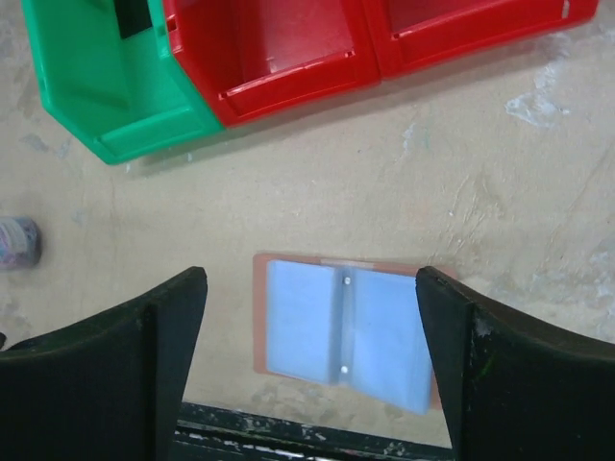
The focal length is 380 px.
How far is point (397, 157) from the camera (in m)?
0.275
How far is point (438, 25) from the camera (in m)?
0.214
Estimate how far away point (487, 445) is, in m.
0.090
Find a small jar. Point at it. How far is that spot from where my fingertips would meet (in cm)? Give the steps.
Where the fingertips would meet: pixel (310, 275), depth ≈ 15.0 cm
Small jar: pixel (20, 234), depth ≈ 38.2 cm
Ahead = object depth - fingertip depth = 38.2 - 15.0 = 23.2 cm
Right of the fingertips ≈ -30.0 cm
Down from the fingertips ≈ -1.7 cm
Distance = sqrt(ahead^2 + right^2 + down^2) = sqrt(23.2^2 + (-30.0)^2 + (-1.7)^2) = 38.0 cm
